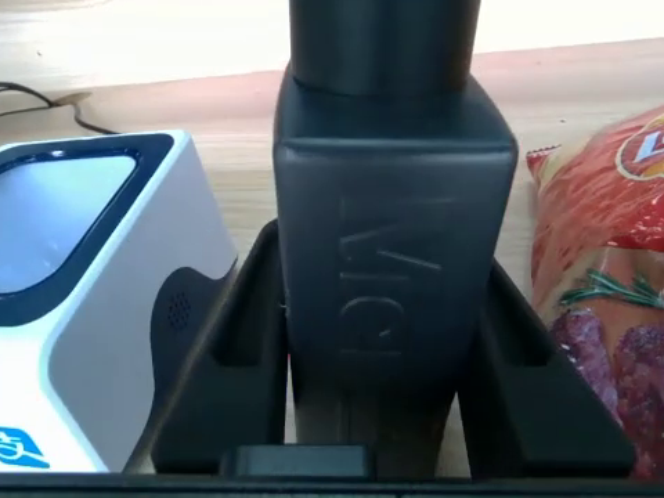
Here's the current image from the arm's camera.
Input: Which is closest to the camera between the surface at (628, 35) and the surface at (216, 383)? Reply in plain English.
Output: In this photo, of the surface at (628, 35) and the surface at (216, 383), the one closer to the camera is the surface at (216, 383).
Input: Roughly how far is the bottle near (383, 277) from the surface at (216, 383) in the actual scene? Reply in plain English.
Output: The bottle near (383, 277) and the surface at (216, 383) are 3.3 centimeters apart.
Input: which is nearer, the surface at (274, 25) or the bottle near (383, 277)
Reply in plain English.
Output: Comparing how far the surface at (274, 25) and the bottle near (383, 277) are from the camera, the nearer is the bottle near (383, 277).
